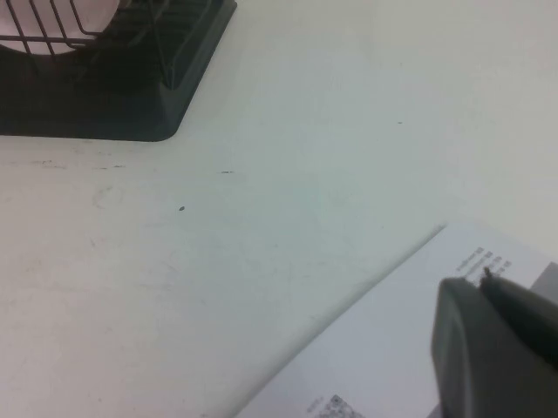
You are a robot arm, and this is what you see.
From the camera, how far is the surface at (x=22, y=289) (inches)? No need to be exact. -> It's about 12 inches away.
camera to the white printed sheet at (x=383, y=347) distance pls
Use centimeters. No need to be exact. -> 25 centimeters.
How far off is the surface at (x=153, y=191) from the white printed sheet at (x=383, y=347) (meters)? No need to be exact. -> approx 0.19 meters
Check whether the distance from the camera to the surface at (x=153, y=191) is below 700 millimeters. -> Yes
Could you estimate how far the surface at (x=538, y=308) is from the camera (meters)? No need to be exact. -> That's 0.10 meters.
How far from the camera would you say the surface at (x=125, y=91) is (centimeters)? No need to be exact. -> About 38 centimeters from the camera.
